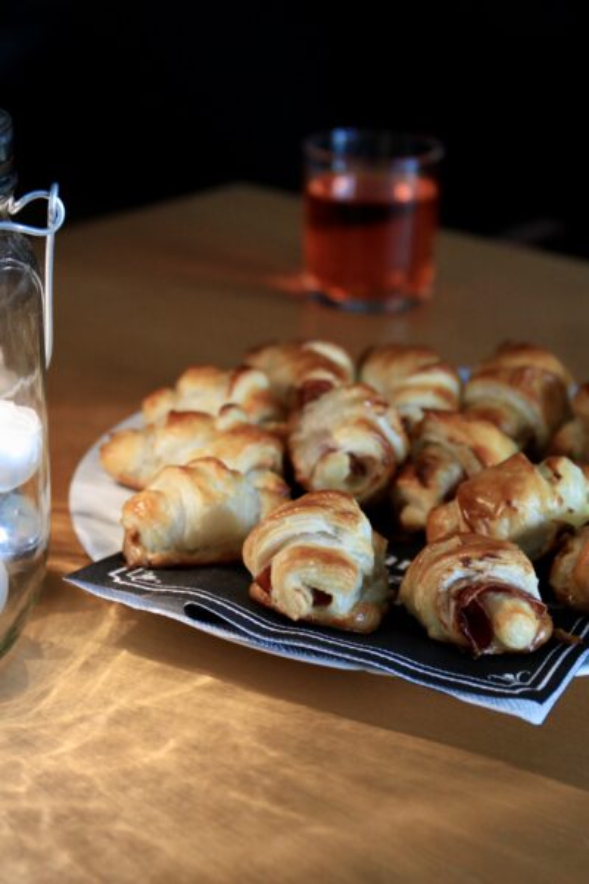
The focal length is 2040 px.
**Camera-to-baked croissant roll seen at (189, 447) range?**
Depth: 0.787 m.

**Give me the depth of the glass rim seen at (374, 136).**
1.087 m, roughly.

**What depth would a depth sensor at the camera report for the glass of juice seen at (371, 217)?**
I'd say 1.045 m.

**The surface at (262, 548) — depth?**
Looks like 0.713 m.

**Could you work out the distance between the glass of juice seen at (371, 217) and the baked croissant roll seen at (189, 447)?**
Best guess: 0.294 m.

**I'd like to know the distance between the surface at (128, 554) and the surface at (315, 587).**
Roughly 0.076 m.

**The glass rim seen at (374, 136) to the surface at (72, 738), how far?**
The distance is about 0.499 m.

